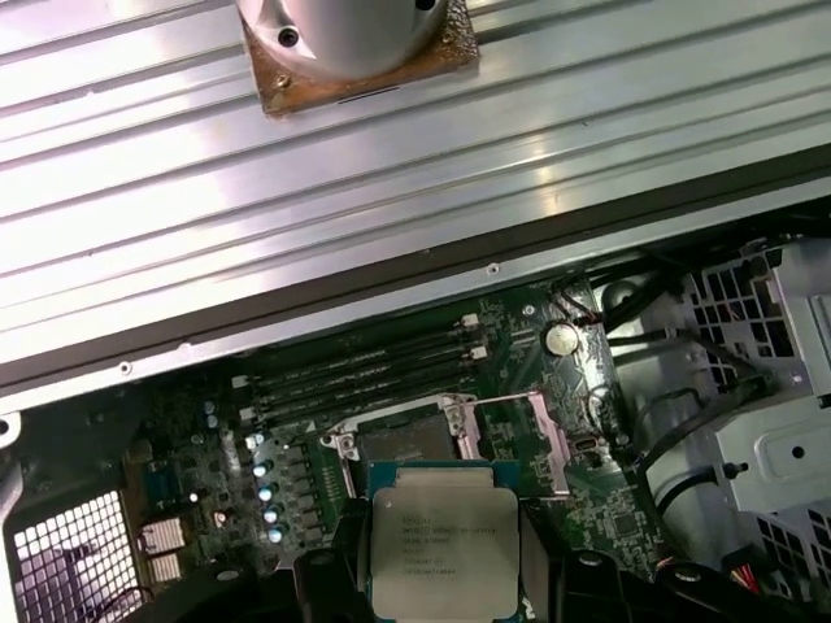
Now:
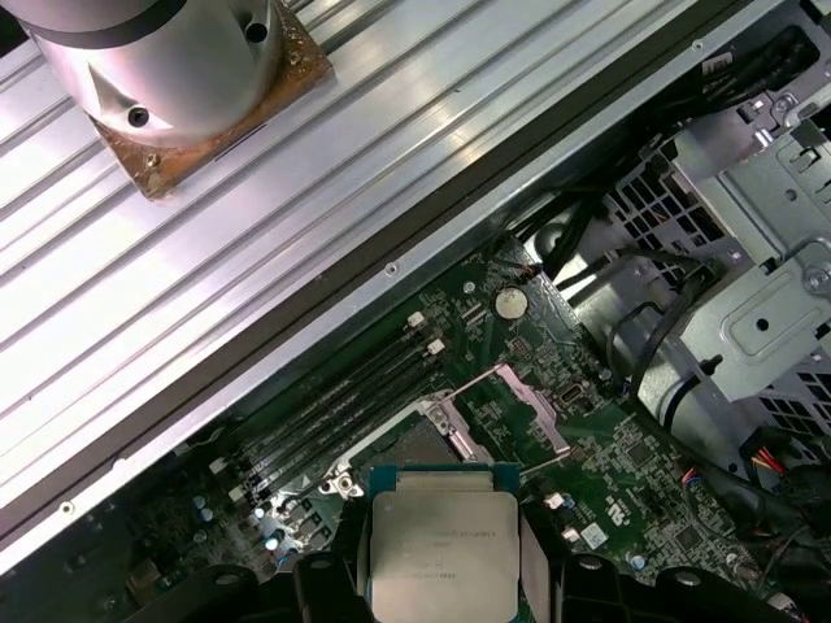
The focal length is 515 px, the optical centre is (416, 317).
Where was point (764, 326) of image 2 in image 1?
[799, 454]
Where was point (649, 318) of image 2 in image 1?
[684, 404]
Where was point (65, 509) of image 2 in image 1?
[123, 368]
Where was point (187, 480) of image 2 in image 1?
[205, 384]
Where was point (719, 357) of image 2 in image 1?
[745, 466]
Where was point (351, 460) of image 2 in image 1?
[359, 424]
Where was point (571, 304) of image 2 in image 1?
[615, 362]
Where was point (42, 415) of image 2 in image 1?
[95, 274]
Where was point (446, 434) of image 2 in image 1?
[455, 435]
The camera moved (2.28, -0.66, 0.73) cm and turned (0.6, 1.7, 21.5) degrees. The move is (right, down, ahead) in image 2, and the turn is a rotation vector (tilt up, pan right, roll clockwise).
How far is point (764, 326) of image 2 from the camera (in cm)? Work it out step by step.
In image 1: (799, 454)
Lens distortion: small
Without the rotation = (799, 454) rotated by (-0.6, -1.7, -21.5) degrees = (800, 312)
Shift in x = 800 - 764 = 36 px
Pixels from centre = 800 - 416 = 384 px
Depth = (focal length · move right - pixels from centre · move ahead) / shift = (515 · 2.28 - 384 · 0.73) / 36 = (1174.2 - 280.32) / 36 = 893.88 / 36 = 24.8 cm
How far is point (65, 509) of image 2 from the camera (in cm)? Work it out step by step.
In image 1: (123, 368)
Lens distortion: small
Without the rotation = (123, 368) rotated by (-0.6, -1.7, -21.5) degrees = (143, 483)
Shift in x = 143 - 65 = 78 px
Pixels from centre = 143 - 416 = -273 px
Depth = (focal length · move right - pixels from centre · move ahead) / shift = (515 · 2.28 - (-273) · 0.73) / 78 = (1174.2 - (-199.29)) / 78 = 1373.49 / 78 = 17.6 cm
